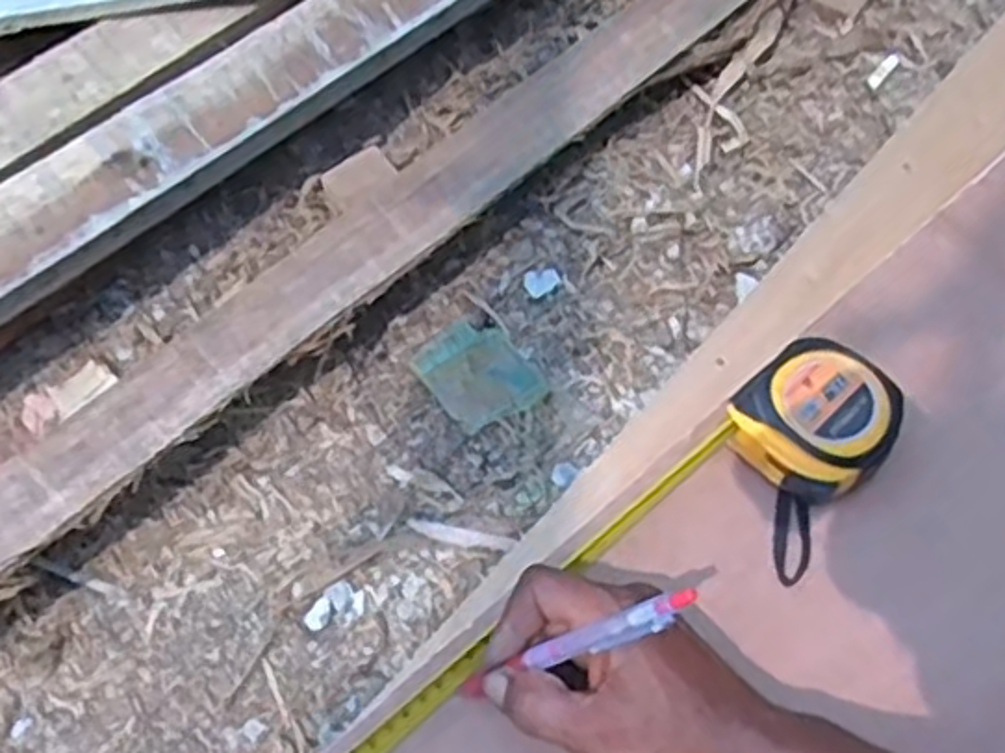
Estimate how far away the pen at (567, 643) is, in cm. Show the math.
Opposite edges: (464, 694), (697, 597)
Real size across the view ≈ 10.8 cm
Apparent size = sqrt((697 - 464)^2 + (694 - 597)^2) = 252 px
Focal length ≈ 1050 px
Distance = focal length * real size / apparent size = 1050 * 10.8 / 252 = 45.0 cm
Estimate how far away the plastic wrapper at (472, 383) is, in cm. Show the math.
Opposite edges: (451, 324), (524, 411)
Real size across the view ≈ 7.0 cm
Apparent size = sqrt((524 - 451)^2 + (411 - 324)^2) = 114 px
Distance = focal length * real size / apparent size = 1050 * 7.0 / 114 = 64.5 cm
